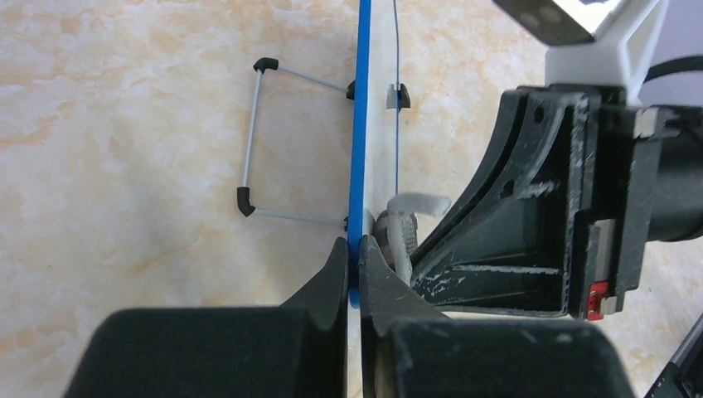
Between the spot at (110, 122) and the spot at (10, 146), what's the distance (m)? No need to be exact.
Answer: Approximately 0.07 metres.
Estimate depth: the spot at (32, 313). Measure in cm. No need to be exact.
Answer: Looks like 24 centimetres.
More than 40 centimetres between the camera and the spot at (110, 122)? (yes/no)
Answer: No
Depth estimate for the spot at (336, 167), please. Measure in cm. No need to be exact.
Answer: Estimated at 37 centimetres.
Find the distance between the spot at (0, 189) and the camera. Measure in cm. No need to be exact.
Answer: Approximately 25 centimetres.
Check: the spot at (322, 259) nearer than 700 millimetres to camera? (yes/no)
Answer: Yes
